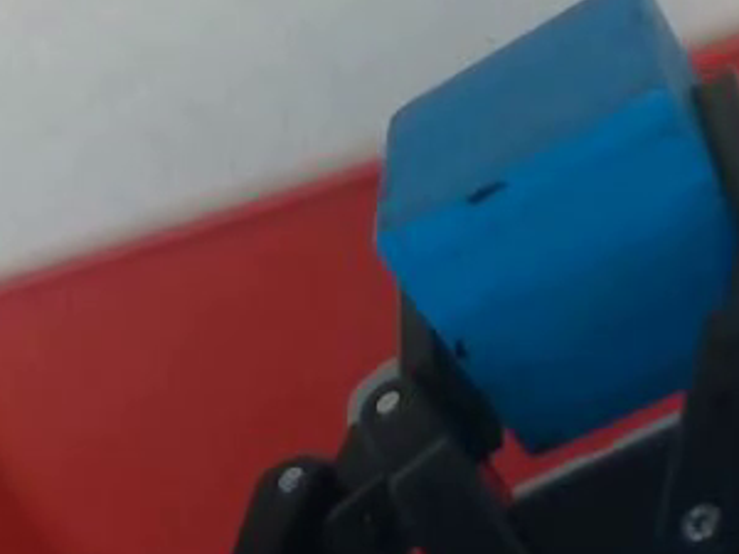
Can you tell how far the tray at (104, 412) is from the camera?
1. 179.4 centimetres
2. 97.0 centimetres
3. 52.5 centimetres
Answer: 3
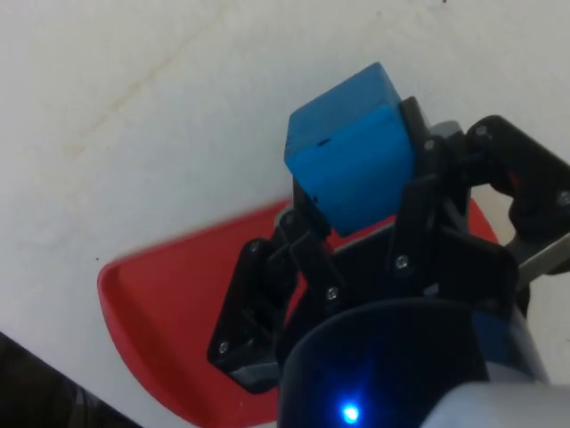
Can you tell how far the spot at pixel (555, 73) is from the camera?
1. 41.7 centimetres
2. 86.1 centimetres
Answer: 1
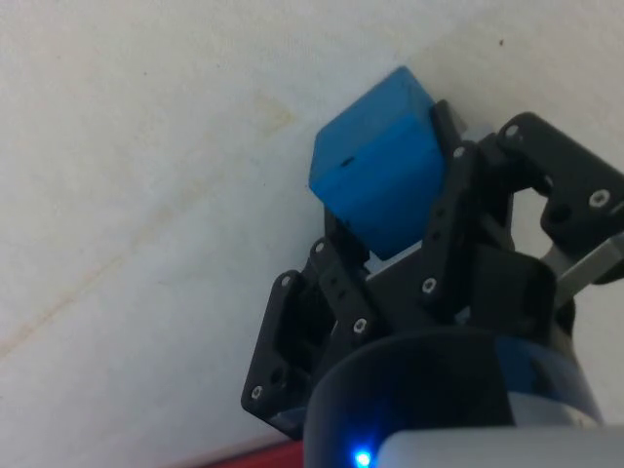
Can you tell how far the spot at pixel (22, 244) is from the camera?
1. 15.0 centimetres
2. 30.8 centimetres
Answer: 2
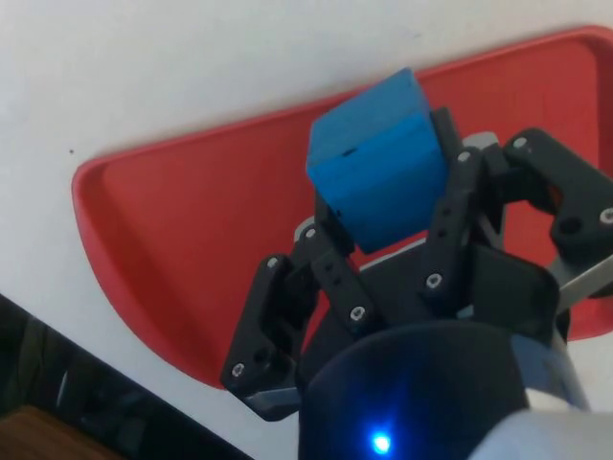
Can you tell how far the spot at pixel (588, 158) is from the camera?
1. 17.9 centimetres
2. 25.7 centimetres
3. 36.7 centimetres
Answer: 3
